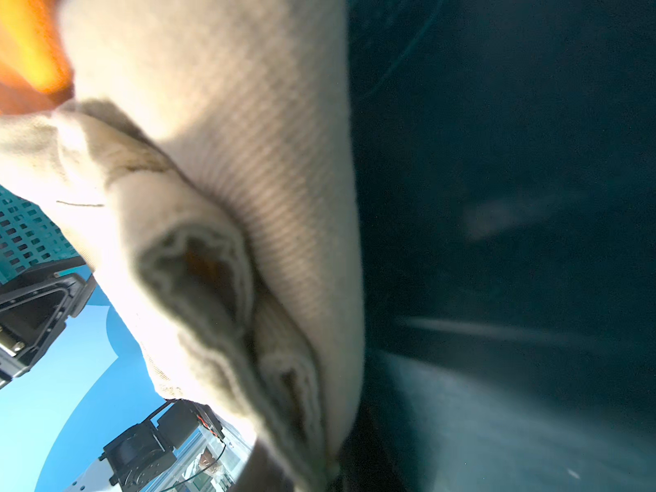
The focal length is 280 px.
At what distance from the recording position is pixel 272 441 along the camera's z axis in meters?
0.061

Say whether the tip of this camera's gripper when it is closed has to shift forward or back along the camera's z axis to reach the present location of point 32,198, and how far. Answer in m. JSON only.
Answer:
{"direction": "forward", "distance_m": 0.032}

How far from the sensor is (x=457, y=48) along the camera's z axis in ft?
0.154

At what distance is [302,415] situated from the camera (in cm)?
6.5

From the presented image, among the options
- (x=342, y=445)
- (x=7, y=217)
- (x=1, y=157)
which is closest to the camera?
(x=342, y=445)

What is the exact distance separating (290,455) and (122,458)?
59.8cm

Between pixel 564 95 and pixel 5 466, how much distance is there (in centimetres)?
99.3

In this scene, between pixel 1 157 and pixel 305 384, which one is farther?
pixel 1 157

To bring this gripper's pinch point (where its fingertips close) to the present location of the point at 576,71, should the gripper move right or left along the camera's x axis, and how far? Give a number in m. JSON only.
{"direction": "right", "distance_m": 0.039}

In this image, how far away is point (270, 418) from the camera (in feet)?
0.205

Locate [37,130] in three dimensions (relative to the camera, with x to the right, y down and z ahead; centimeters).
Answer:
(-12.2, -4.5, 10.4)

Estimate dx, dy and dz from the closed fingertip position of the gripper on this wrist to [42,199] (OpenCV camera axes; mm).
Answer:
(-139, -71, 29)

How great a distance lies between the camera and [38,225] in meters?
0.284

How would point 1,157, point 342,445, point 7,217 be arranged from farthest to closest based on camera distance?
point 7,217, point 1,157, point 342,445

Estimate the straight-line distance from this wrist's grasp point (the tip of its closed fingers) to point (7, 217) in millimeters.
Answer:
389

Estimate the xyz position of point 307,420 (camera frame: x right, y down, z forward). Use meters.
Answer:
(-0.005, 0.038, 0.065)

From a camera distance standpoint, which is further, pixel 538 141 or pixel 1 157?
pixel 1 157

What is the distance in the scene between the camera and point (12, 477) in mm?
545

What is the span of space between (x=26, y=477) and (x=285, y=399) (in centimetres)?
93.4

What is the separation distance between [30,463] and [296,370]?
0.930m

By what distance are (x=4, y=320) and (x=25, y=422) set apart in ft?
2.009

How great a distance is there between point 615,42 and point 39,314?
0.362 metres

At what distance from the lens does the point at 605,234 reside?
5.0cm

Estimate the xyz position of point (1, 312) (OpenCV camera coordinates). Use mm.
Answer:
(-276, 52, 208)

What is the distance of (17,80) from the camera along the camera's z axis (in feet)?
0.374

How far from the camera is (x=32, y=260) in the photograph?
10.97 inches

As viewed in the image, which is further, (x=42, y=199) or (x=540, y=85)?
(x=42, y=199)
